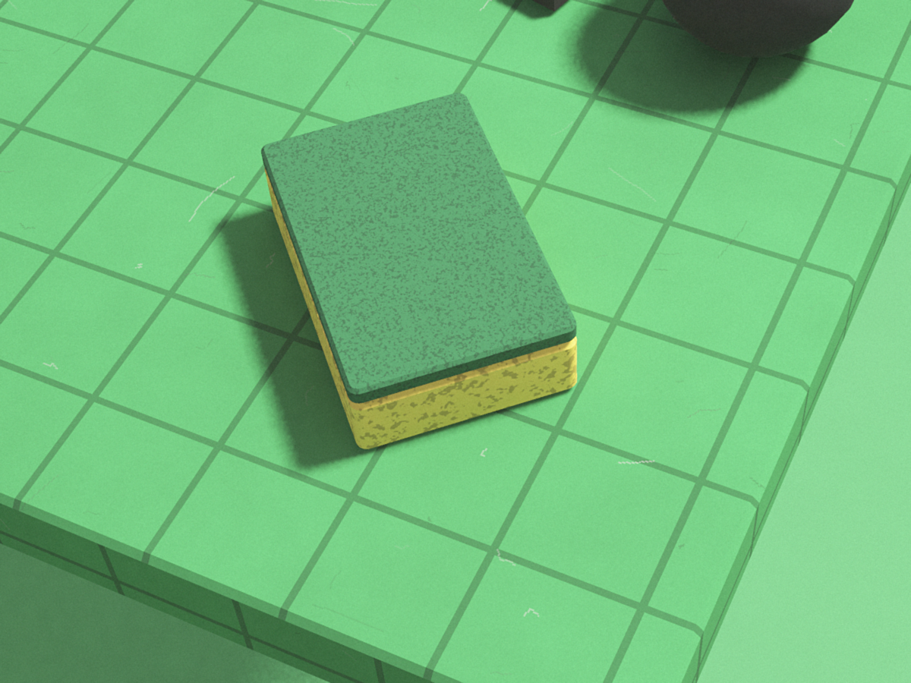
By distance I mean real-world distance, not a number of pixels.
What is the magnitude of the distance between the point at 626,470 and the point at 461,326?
5.7 cm

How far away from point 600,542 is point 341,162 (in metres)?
0.13

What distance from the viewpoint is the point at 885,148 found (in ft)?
1.67

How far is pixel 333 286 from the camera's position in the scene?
0.45m

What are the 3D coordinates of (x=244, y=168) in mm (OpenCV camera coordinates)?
(-65, -53, 519)

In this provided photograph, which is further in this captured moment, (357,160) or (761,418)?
(357,160)

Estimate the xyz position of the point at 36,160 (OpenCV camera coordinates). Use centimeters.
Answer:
(-13.1, -5.7, 52.7)

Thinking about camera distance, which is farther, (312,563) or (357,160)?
(357,160)

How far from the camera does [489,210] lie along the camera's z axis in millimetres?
465

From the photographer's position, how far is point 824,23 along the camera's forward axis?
0.51 m

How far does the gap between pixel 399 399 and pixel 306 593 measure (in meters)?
0.06

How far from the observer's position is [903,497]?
59.03 inches

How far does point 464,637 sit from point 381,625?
21 mm

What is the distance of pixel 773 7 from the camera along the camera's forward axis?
0.49 m

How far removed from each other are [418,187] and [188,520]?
112 mm

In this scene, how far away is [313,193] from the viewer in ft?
1.55

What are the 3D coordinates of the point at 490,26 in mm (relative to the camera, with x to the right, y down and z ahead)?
(11, -103, 553)

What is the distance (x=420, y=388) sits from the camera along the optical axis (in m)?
0.44

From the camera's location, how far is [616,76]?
0.54m

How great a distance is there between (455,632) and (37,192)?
0.20 m

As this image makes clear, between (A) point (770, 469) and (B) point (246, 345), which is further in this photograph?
(B) point (246, 345)
